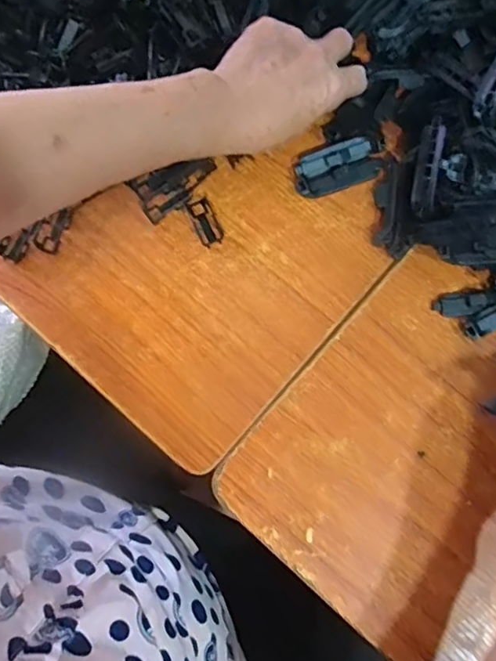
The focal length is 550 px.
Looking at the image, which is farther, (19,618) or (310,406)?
(310,406)

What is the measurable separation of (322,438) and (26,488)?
0.227m

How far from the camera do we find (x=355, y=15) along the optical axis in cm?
43.4

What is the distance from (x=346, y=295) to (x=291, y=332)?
2.07 inches

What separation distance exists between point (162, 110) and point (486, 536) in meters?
0.369

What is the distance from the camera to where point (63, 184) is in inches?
12.06

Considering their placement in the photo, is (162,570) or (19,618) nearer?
(19,618)

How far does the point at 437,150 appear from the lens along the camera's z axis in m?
0.396

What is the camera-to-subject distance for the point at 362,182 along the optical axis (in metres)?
0.444

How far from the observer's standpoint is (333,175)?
43.9 cm

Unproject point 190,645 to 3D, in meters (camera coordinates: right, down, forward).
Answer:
(-0.041, 0.223, 0.392)

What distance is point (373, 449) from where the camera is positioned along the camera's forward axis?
1.341ft

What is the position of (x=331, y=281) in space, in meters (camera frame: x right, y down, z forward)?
(0.067, -0.039, 0.430)

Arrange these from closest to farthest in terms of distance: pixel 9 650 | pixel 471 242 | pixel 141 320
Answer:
pixel 9 650
pixel 471 242
pixel 141 320

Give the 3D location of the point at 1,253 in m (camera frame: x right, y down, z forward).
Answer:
(-0.195, -0.061, 0.442)

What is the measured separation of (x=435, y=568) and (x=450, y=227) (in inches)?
9.82

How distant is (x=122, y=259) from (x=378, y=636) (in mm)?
338

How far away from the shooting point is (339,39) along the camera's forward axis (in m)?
0.390

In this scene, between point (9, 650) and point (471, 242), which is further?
point (471, 242)

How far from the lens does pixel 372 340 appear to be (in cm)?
42.0

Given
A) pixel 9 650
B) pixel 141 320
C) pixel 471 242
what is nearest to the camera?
pixel 9 650

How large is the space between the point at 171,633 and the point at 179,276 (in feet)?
0.840

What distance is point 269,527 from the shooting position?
399 mm
